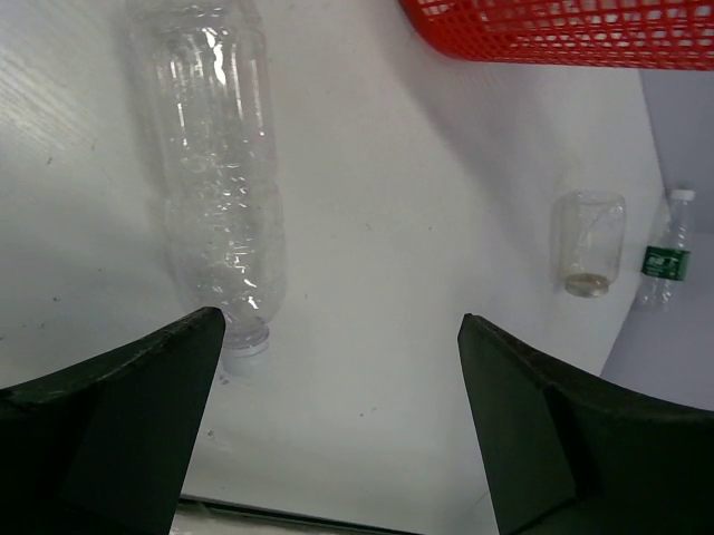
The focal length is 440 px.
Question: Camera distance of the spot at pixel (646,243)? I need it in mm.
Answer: 815 mm

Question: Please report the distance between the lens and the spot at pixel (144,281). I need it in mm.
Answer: 255 mm

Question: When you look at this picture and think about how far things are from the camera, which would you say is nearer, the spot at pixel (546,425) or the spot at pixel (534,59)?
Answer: The spot at pixel (546,425)

